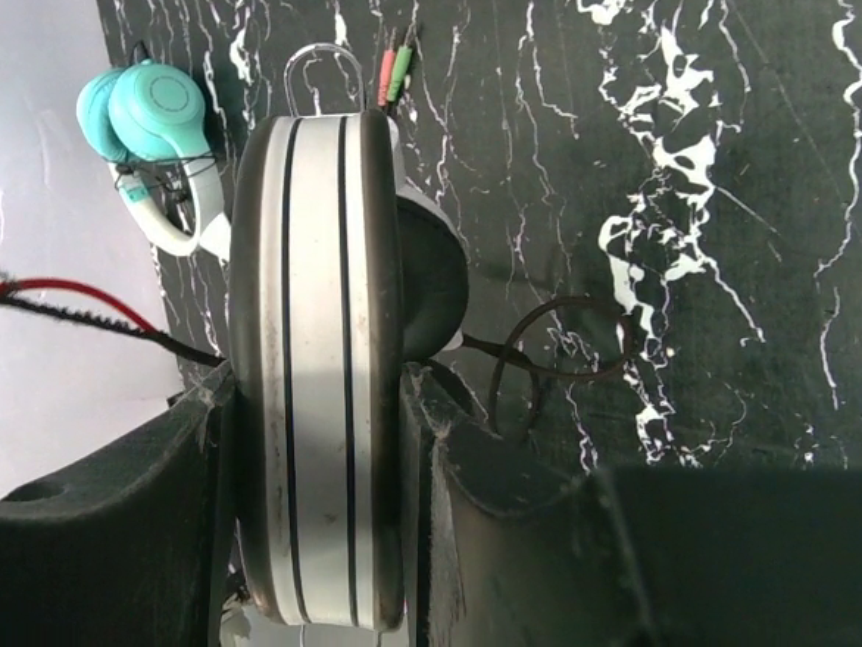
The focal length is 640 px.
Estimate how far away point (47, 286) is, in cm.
68.9
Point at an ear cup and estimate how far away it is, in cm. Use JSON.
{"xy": [103, 140], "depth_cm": 61.0}
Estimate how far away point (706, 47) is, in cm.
27.4
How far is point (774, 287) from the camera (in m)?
0.279
